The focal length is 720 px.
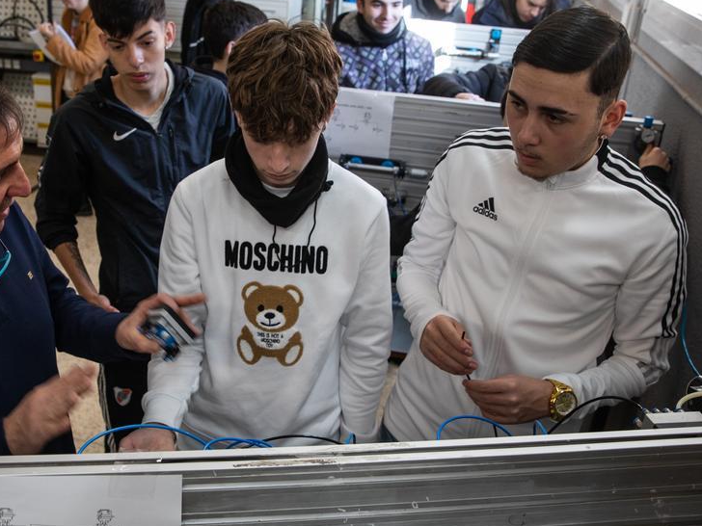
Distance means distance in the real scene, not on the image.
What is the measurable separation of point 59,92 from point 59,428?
4.19 metres

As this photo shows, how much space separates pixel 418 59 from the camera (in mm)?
2869

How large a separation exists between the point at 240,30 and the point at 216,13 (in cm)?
11

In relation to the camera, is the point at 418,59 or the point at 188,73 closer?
the point at 188,73

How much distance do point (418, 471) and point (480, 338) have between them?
67 cm

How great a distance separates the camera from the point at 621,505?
799 mm

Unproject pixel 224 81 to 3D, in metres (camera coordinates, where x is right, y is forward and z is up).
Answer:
(-0.40, 2.20, 0.57)

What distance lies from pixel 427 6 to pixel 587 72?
3451 millimetres

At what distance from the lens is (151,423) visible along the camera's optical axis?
1.00m

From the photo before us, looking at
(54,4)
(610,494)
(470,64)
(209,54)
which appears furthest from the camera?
(54,4)

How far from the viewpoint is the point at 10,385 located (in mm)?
1101

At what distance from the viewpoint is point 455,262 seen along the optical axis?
4.64 feet

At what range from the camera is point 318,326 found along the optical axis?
1.27 metres

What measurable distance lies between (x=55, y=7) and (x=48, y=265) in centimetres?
449

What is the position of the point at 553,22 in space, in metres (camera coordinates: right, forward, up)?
(0.33, 1.23, 0.40)

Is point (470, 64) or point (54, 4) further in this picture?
point (54, 4)

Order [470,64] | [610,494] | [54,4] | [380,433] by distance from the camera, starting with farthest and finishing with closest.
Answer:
[54,4] > [470,64] > [380,433] > [610,494]

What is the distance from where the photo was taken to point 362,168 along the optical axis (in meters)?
2.49

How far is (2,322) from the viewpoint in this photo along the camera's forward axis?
3.55 feet

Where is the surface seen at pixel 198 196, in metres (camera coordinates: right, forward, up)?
(-0.27, 1.25, 0.12)

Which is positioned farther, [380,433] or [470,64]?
[470,64]

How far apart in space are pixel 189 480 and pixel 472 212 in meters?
0.85

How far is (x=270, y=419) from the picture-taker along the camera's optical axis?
51.2 inches
